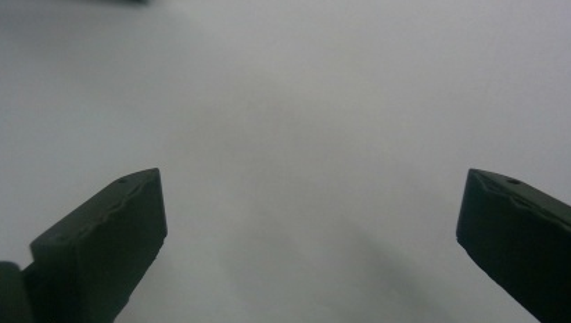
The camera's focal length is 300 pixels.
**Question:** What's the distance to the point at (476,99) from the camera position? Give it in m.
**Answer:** Depth: 0.17 m.

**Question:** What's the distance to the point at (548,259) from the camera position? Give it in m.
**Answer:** Depth: 0.06 m.

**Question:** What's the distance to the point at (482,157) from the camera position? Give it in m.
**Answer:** Depth: 0.15 m.

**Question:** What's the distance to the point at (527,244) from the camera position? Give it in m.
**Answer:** Depth: 0.07 m.

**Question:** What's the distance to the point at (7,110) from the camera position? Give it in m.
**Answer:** Depth: 0.15 m.

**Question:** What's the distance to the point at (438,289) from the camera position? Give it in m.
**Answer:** Depth: 0.12 m.

